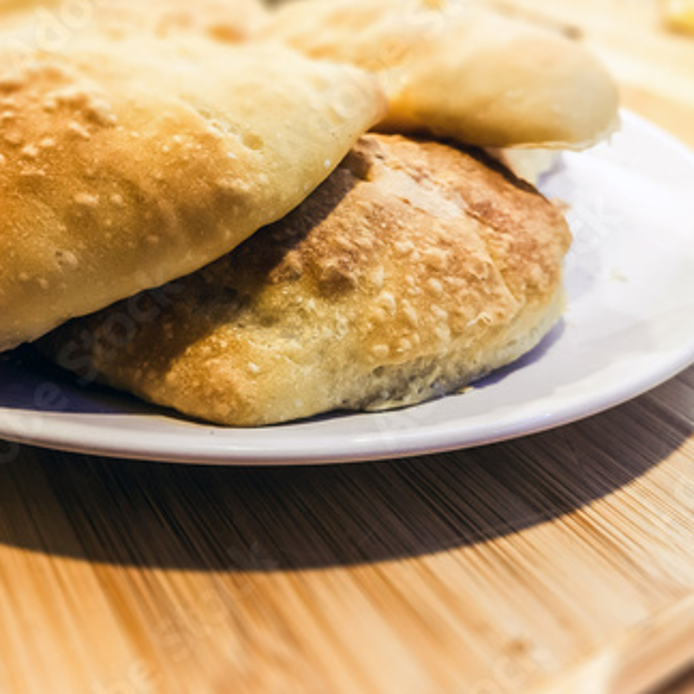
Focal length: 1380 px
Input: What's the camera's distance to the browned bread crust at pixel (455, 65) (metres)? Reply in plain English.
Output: The browned bread crust at pixel (455, 65) appears at a camera distance of 0.377 meters.
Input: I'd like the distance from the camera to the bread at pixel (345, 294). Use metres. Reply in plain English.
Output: Along the camera's viewing axis, the bread at pixel (345, 294) is 0.322 meters out.
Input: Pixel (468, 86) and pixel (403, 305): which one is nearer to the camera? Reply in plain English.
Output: Of pixel (468, 86) and pixel (403, 305), the camera is closer to pixel (403, 305).
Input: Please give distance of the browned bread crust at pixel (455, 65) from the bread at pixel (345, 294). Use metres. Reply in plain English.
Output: distance from the browned bread crust at pixel (455, 65) to the bread at pixel (345, 294) is roughly 0.088 meters
